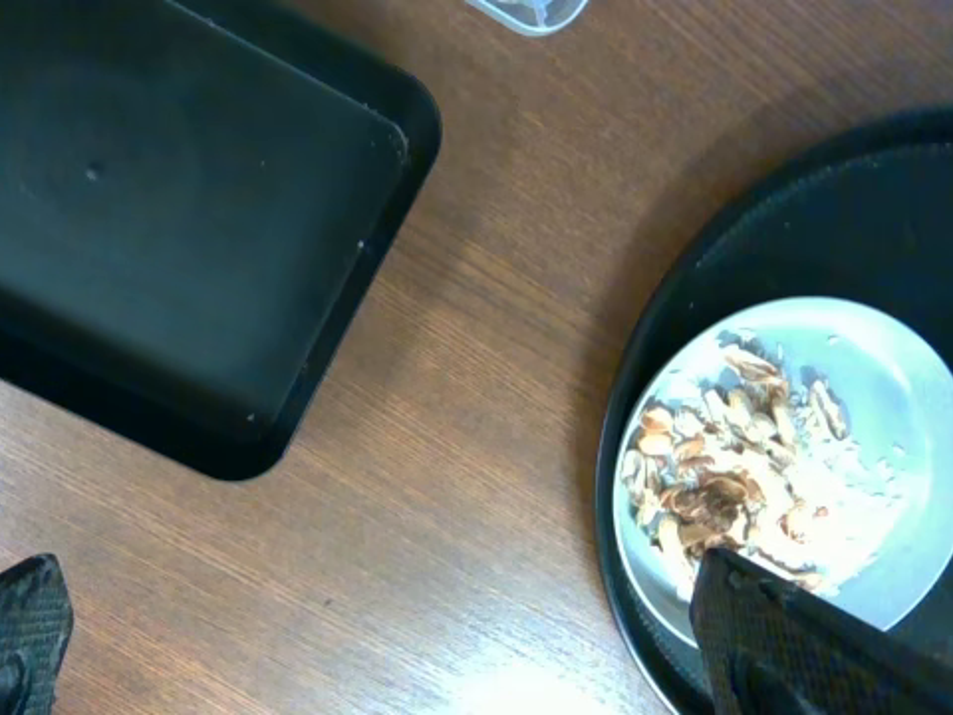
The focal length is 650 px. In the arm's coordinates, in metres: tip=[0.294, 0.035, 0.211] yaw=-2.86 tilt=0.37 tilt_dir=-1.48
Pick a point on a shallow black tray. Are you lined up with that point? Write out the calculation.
Shallow black tray: at (90, 221)
Spot straight below the gripper: (352, 387)
Offset right in the picture ≈ -0.120 m
Offset up in the picture ≈ 0.076 m
Picture right, in the arm's axes = (cos(yaw), sin(yaw)) = (cos(-2.86), sin(-2.86)) = (-0.961, -0.278)
Picture up, in the arm's axes = (-sin(yaw), cos(yaw)) = (0.278, -0.961)
Move = offset right · picture right + offset up · picture up = -0.120 · (-0.961, -0.278) + 0.076 · (0.278, -0.961) = (0.136, -0.040) m
Goal = tip + move = (0.294, 0.035) + (0.136, -0.040) = (0.430, -0.005) m
Distance to move = √(0.136² + (-0.040)²) = 0.142 m
Lined up (within 0.02 m)? 0.142 ≥ 0.02, so no
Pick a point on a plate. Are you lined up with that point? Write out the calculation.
Plate: at (902, 400)
Spot straight below the gripper: (352, 387)
Offset right in the picture ≈ 0.282 m
Offset up in the picture ≈ -0.005 m
Picture right, in the arm's axes = (cos(yaw), sin(yaw)) = (cos(-2.86), sin(-2.86)) = (-0.961, -0.278)
Picture up, in the arm's axes = (-sin(yaw), cos(yaw)) = (0.278, -0.961)
Move = offset right · picture right + offset up · picture up = 0.282 · (-0.961, -0.278) + (-0.005) · (0.278, -0.961) = (-0.272, -0.074) m
Goal = tip + move = (0.294, 0.035) + (-0.272, -0.074) = (0.022, -0.039) m
Distance to move = √((-0.272)² + (-0.074)²) = 0.282 m
Lined up (within 0.02 m)? 0.282 ≥ 0.02, so no
